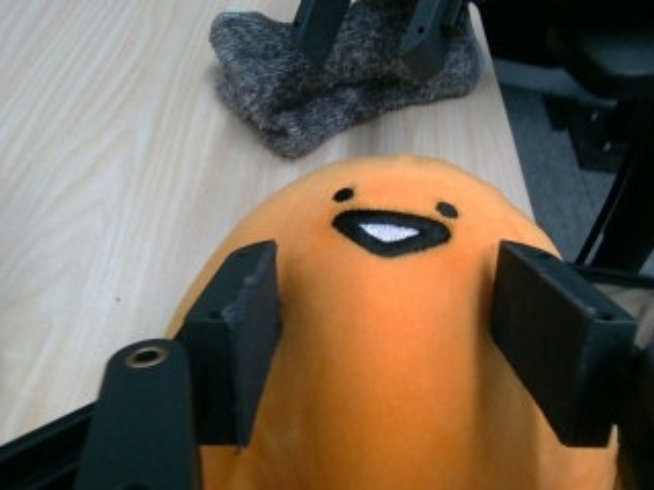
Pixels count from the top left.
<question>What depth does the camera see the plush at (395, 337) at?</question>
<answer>approximately 8.3 cm</answer>
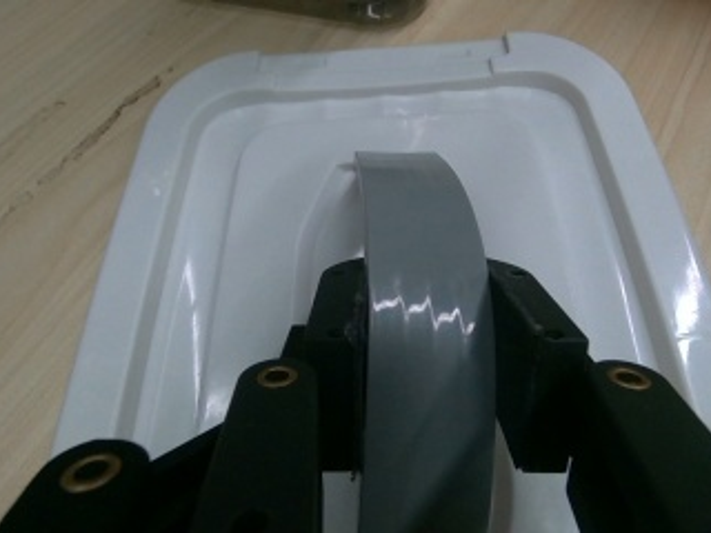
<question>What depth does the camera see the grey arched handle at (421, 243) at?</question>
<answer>approximately 9.2 cm</answer>
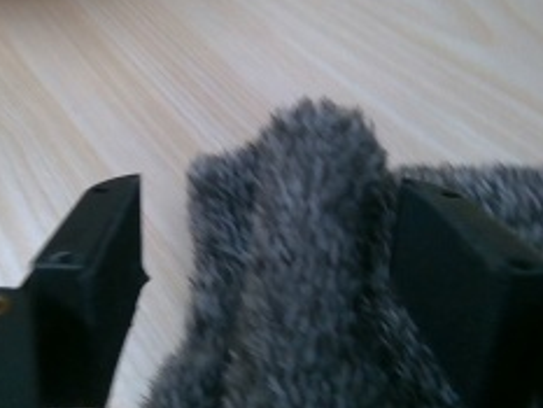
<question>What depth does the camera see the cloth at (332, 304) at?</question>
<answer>approximately 10.2 cm</answer>
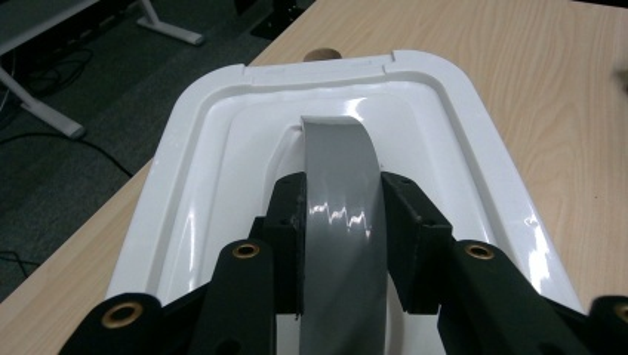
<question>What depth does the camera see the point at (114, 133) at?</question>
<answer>approximately 137.6 cm</answer>
